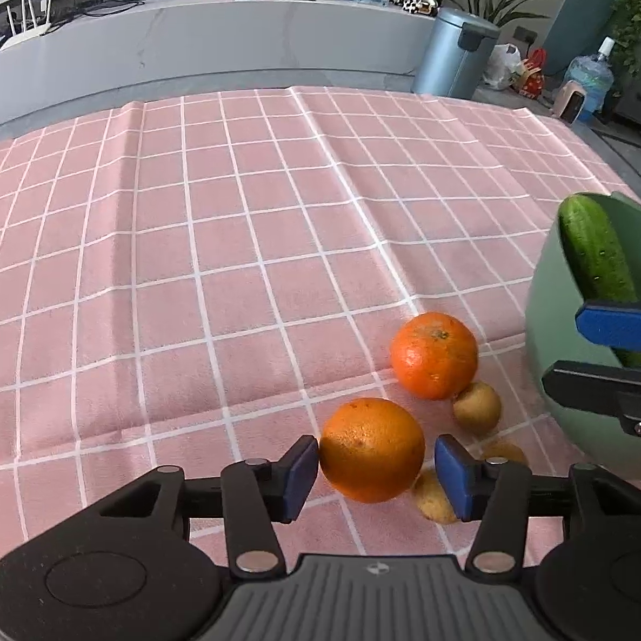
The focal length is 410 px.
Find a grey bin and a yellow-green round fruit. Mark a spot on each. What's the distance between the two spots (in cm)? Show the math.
Grey bin: pixel (463, 40), depth ≈ 109.8 cm
Yellow-green round fruit: pixel (475, 406), depth ≈ 19.5 cm
Gap across the image ≈ 114.2 cm
Depth gap = 109.8 - 19.5 = 90.3 cm
Total distance = √(gap across the image² + depth gap²) = √(114.2² + 90.3²) = 145.6 cm
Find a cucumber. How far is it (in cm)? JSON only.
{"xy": [589, 240], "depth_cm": 18.5}
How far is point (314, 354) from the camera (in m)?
0.206
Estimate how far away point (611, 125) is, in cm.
210.7
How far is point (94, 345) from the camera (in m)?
0.174
